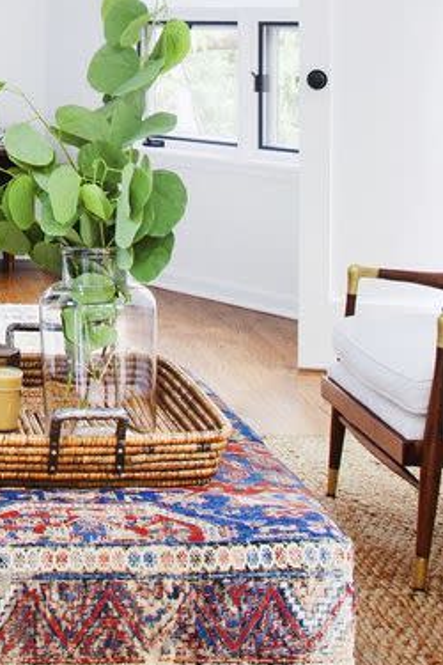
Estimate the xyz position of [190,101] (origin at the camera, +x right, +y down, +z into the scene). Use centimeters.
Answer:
(-14, -103, 765)

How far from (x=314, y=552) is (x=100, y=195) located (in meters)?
0.76

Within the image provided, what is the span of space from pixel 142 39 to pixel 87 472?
90cm

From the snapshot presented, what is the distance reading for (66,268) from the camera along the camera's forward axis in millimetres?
2626

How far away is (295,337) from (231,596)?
4433mm

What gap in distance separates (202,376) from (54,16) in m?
3.23

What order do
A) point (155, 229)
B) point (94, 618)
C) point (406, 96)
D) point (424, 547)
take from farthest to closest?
point (406, 96)
point (424, 547)
point (155, 229)
point (94, 618)

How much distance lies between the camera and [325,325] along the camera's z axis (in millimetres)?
5715

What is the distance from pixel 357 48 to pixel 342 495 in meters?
1.97

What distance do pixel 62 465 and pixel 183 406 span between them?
1.40 ft

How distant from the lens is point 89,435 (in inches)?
92.6

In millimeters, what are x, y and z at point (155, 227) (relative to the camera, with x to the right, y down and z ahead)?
(-106, -165, 2680)

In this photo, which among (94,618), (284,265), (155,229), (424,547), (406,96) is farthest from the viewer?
(284,265)

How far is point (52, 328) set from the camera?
2685 millimetres

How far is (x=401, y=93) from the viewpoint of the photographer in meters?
5.55

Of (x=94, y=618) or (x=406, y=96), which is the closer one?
(x=94, y=618)

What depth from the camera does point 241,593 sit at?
2.08 meters

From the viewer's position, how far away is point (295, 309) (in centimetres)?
699

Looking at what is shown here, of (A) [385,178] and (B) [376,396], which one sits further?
(A) [385,178]

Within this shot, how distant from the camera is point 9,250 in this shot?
288 cm

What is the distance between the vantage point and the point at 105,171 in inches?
105

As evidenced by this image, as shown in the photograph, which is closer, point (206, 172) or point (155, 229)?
point (155, 229)

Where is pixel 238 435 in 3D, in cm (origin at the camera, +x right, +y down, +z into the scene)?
(3, 17, 272)
